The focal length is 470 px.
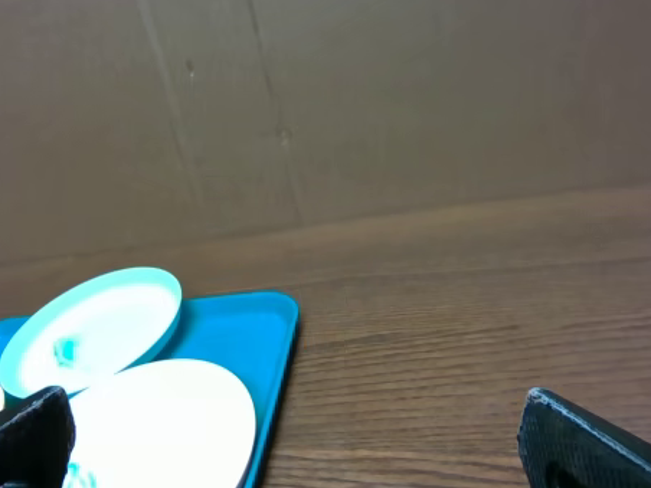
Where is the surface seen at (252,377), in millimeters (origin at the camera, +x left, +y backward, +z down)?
(61, -385, 111)

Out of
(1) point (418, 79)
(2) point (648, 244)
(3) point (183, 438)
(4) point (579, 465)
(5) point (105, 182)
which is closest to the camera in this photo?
(4) point (579, 465)

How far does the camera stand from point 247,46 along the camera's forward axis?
1.881 ft

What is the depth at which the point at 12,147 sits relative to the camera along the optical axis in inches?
26.85

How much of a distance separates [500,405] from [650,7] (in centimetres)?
43.7

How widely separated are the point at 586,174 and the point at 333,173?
0.31 metres

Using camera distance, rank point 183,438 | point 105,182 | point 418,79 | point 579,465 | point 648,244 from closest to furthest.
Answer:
point 579,465 → point 183,438 → point 648,244 → point 418,79 → point 105,182

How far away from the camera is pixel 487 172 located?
597mm

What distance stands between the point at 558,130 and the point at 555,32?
0.11m

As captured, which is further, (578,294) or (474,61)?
(474,61)

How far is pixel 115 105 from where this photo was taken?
0.63 metres

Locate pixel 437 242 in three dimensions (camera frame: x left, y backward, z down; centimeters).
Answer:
(-12.4, -53.2, -0.2)

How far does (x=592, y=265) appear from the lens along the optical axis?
17.12 inches

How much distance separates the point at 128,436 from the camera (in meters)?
0.34

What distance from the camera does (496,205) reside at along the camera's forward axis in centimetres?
58.3

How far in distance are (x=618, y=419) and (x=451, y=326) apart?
0.440 feet

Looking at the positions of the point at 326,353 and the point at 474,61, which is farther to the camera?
the point at 474,61

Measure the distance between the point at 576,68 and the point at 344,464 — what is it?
0.48 metres

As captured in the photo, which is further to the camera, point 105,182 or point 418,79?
point 105,182

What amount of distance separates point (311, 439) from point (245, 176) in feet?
1.37

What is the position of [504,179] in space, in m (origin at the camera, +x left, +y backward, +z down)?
(-0.223, -0.598, -0.081)

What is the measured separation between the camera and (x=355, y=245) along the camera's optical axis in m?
0.56

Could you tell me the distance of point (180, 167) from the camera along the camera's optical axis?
0.66 meters
